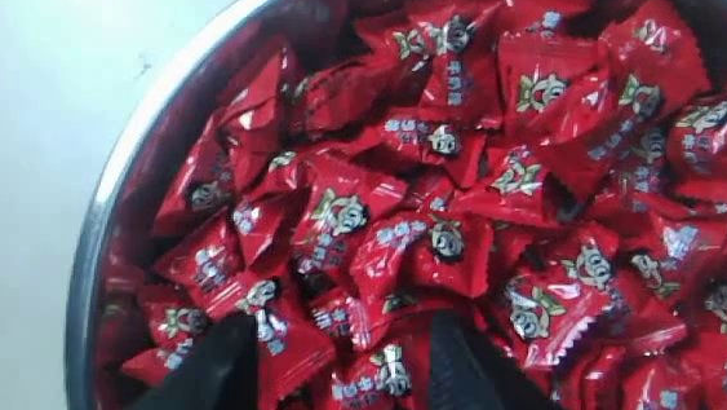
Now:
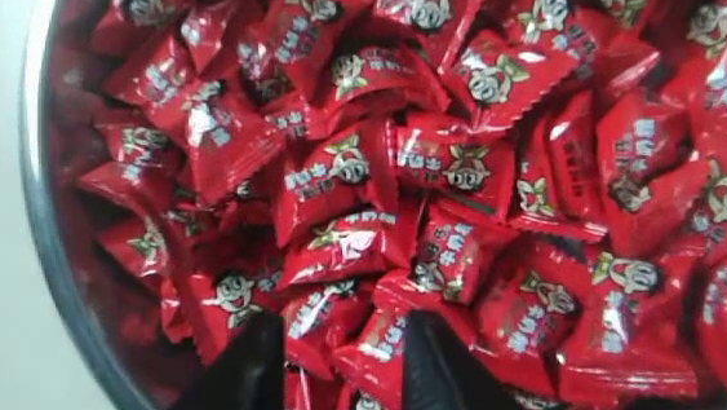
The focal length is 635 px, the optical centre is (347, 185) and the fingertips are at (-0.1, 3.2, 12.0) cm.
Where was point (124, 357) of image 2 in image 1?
out of view
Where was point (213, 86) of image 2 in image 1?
[269, 289]
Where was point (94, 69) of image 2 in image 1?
[147, 246]
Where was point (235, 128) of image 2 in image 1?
[289, 338]
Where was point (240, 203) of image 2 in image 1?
[282, 405]
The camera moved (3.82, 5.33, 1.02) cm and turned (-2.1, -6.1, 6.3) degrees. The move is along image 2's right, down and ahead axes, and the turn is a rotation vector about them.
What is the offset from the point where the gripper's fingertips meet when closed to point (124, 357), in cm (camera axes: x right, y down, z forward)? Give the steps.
Same point in image 1: out of view, so can't triangulate
Estimated depth ≈ 17.8 cm
Right of the camera = (x − centre x) × depth ÷ focal length = (124 − 347) × 17.8 ÷ 635 = -6.3 cm
Down from the camera = (y − centre y) × depth ÷ focal length = (357 − 185) × 17.8 ÷ 635 = 4.8 cm
From the fingertips = (right, down, depth) − fingertips = (-6.3, 4.8, 17.8) − (-0.1, 3.2, 12.0) = (-6.2, 1.6, 5.8) cm
Between the fingers? no
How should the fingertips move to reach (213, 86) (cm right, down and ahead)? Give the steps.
Same point in image 1: (269, 289)
Lens distortion: small
With the camera's turn undone = (269, 289) rotated by (2.1, 6.1, -6.3) degrees = (348, 269)
Disparity in y = 269 − 86 = 183 px
Pixels from centre = 269 − 185 = 84 px
Depth = (focal length × move down − pixels from centre × move ahead) ÷ disparity = (635 × 5.33 − 84 × 1.02) ÷ 183 = (3384.55 − 85.68) ÷ 183 = 3298.87 ÷ 183 = 18.0 cm
Right of the camera = (x − centre x) × depth ÷ focal length = (213 − 347) × 18.0 ÷ 635 = -3.8 cm
Down from the camera = (y − centre y) × depth ÷ focal length = (86 − 185) × 18.0 ÷ 635 = -2.8 cm
From the fingertips = (right, down, depth) − fingertips = (-3.8, -2.8, 18.0) − (-0.1, 3.2, 12.0) = (-3.7, -6.0, 6.0) cm
Between the fingers? no
